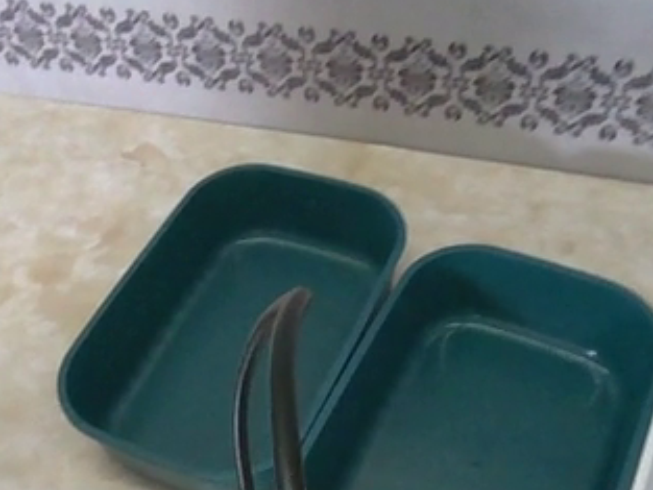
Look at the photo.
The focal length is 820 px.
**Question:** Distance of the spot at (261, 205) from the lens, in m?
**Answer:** 0.625

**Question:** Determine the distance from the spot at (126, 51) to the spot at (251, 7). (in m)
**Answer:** 0.136

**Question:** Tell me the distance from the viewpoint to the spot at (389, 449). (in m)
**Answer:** 0.509

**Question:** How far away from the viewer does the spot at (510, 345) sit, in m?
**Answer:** 0.558

